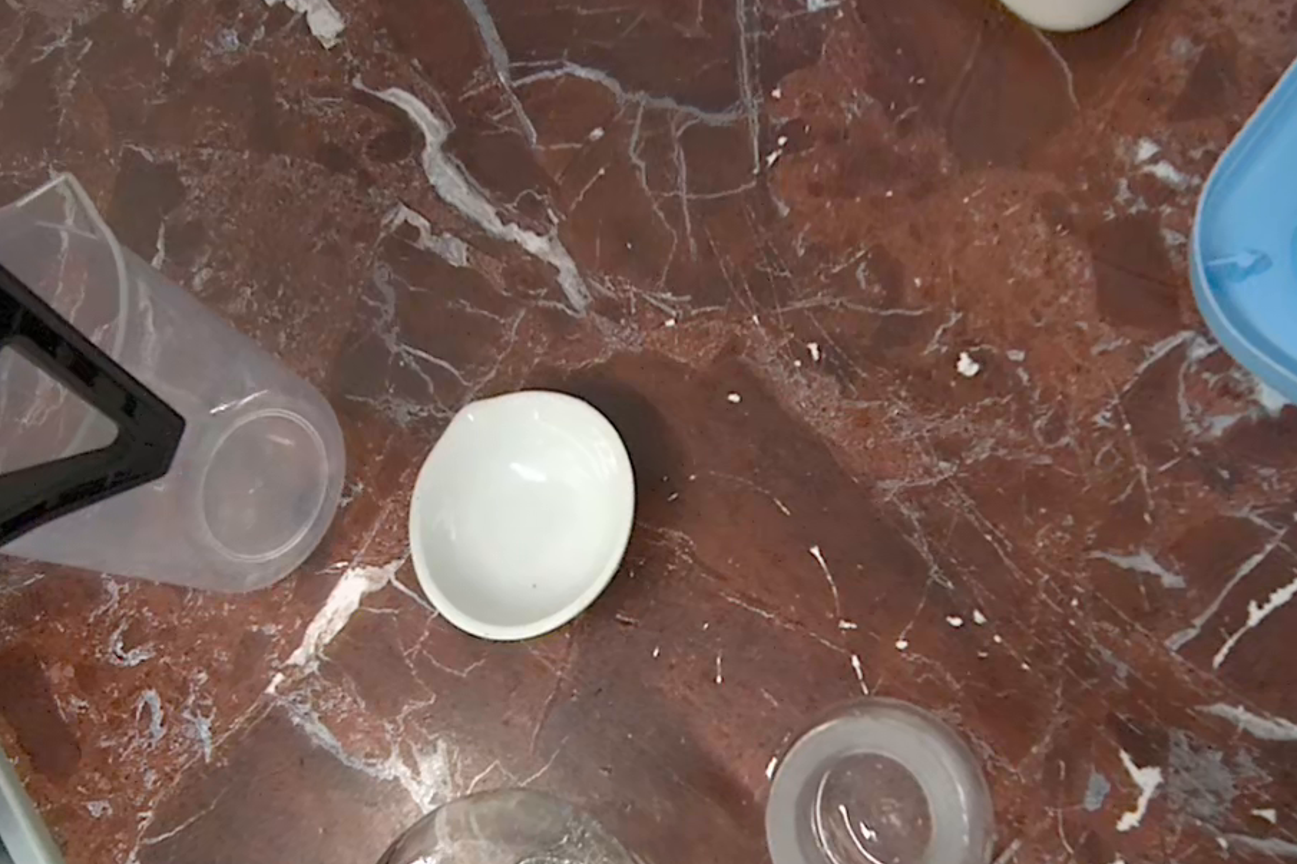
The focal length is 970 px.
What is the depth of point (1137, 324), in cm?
25.4
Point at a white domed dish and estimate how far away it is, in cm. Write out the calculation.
Pixel: (523, 509)
Opposite edges: (522, 391), (522, 639)
Span in the image = 639 - 391 = 248 px
Actual span ≈ 6.5 cm
Depth = focal length * actual span / span in the image = 970 * 6.5 / 248 = 25.4 cm
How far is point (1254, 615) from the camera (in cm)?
23.3
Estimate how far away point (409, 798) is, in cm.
27.8
